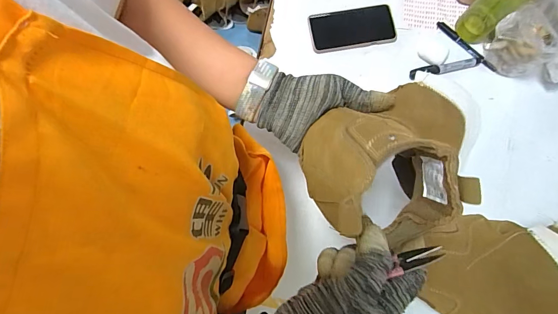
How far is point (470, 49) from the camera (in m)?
0.665
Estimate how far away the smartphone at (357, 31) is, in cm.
66.4
